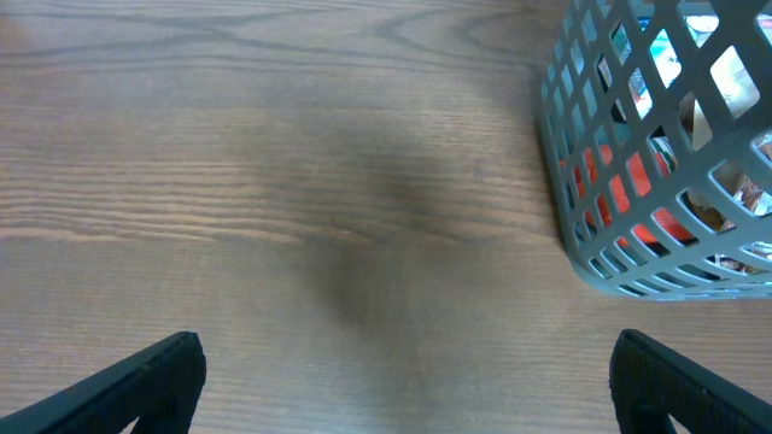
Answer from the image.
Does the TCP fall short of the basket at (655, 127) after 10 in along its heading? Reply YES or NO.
NO

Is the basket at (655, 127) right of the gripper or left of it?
Right

